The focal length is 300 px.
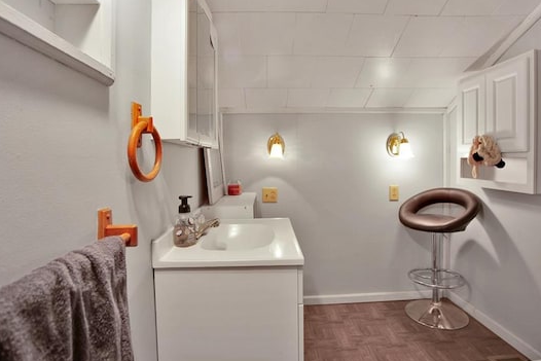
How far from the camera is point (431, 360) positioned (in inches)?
73.1

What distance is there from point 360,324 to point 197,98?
199cm

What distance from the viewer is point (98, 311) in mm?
564

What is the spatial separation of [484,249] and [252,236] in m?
1.76

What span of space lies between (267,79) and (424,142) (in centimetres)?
145

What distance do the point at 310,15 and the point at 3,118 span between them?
1.60 m

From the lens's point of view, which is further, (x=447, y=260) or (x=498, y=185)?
(x=447, y=260)

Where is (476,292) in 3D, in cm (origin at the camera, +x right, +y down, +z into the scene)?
(156, 85, 229)

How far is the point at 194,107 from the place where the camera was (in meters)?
1.29

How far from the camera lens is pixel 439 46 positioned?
1904 mm

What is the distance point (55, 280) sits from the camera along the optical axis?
471mm

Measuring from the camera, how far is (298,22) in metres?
1.72

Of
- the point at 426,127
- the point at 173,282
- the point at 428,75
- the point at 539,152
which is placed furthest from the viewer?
the point at 426,127

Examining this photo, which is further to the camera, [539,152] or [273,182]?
[273,182]

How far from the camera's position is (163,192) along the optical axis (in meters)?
1.24

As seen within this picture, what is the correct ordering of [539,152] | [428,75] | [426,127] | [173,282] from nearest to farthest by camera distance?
[173,282]
[539,152]
[428,75]
[426,127]

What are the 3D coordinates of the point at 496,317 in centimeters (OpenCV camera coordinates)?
(158, 95, 211)

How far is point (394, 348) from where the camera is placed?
198cm

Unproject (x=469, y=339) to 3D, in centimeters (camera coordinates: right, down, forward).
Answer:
(135, 108, 206)

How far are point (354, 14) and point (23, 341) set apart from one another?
6.26 ft

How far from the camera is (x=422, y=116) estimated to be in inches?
100

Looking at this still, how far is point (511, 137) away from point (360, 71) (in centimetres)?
98
